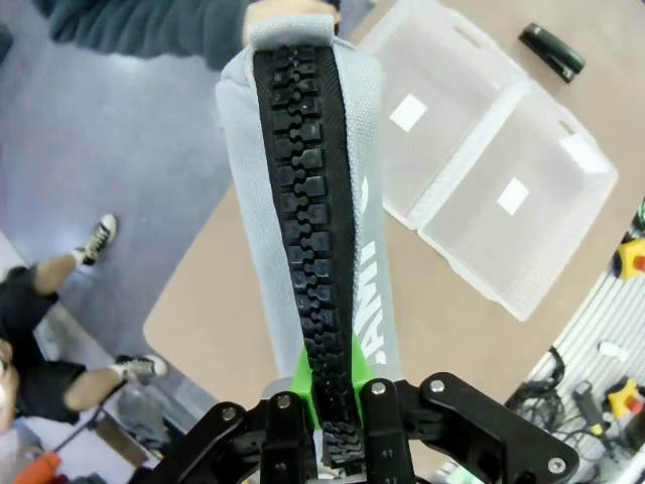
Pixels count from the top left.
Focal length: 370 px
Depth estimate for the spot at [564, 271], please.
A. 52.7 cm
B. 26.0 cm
A. 52.7 cm
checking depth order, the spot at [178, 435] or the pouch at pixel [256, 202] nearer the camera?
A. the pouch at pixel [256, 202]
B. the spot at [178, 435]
A. the pouch at pixel [256, 202]
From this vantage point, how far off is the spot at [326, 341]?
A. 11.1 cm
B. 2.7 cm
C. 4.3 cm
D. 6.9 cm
A. 11.1 cm
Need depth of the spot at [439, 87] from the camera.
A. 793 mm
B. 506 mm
B. 506 mm
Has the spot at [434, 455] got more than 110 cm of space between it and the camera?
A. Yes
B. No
B. No
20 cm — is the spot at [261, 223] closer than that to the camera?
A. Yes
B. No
A. Yes
